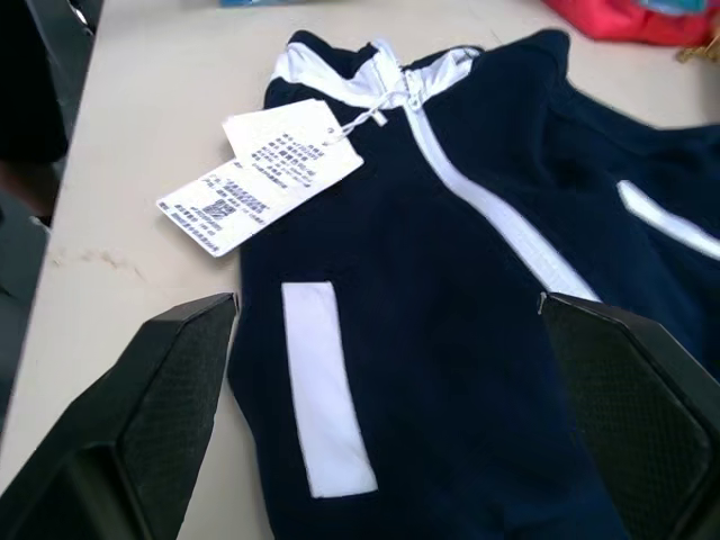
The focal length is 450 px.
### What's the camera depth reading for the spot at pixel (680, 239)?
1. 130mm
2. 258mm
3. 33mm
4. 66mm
2

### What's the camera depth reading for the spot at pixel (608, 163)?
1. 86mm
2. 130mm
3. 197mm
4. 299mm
4

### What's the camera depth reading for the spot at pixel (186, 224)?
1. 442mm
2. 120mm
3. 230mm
3

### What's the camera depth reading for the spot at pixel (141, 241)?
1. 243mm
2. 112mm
1

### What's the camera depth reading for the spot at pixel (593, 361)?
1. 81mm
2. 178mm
1

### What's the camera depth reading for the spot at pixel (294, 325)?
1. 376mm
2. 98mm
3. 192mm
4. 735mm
3

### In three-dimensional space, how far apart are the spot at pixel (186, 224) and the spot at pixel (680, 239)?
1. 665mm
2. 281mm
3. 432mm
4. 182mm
2

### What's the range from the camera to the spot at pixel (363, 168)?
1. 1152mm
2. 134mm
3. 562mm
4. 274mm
4

